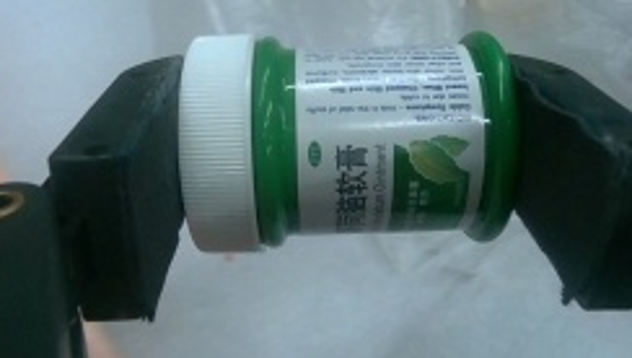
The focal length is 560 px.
The camera sees the green ointment jar at [348, 141] at a depth of 8 cm.
Seen from the camera, the spot at [617, 354] lies at a depth of 21 cm.
The z-distance from the camera to the spot at [521, 151] is 9 cm.
